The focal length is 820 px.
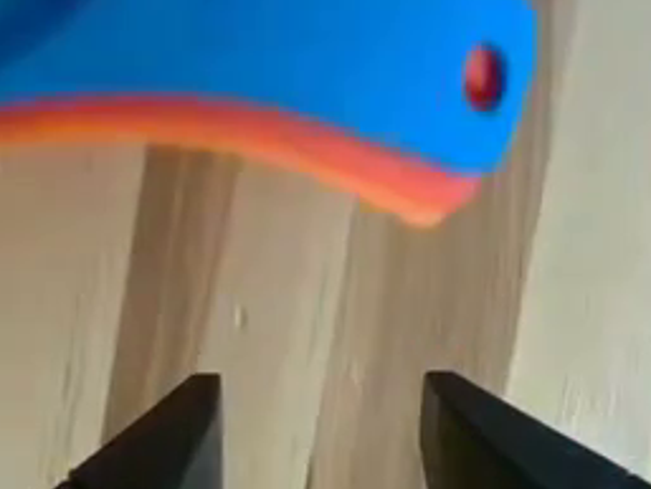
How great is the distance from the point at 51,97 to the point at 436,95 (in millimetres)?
53

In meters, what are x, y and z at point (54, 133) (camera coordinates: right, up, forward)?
(-0.032, 0.013, 0.095)

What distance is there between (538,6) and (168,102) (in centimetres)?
11.1

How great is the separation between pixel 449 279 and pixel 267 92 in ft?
0.289

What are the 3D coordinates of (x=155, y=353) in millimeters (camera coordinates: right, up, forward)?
(-33, -21, 155)

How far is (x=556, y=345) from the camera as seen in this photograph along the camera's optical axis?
0.190m

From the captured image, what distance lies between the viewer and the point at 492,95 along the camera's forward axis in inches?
4.85

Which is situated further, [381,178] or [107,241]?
[107,241]

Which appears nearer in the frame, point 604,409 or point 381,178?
point 381,178

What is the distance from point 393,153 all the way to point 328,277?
57mm

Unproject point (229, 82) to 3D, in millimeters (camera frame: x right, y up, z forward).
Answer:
(-12, 19, 98)

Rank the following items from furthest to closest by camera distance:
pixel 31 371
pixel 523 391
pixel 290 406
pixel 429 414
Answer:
pixel 523 391 > pixel 290 406 > pixel 31 371 > pixel 429 414

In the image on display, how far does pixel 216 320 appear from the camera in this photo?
0.159 meters

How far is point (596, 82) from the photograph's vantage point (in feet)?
0.614

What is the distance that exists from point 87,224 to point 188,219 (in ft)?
0.063

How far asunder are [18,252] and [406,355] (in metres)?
0.082

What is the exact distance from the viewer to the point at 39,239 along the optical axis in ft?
0.477

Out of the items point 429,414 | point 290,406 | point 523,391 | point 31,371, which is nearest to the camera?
point 429,414

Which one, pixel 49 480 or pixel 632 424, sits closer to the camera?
pixel 49 480

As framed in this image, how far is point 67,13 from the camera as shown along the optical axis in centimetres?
8.8

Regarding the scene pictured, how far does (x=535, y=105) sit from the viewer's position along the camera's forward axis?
0.182 metres

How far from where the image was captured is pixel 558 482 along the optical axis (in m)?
0.075

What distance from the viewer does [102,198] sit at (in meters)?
0.149
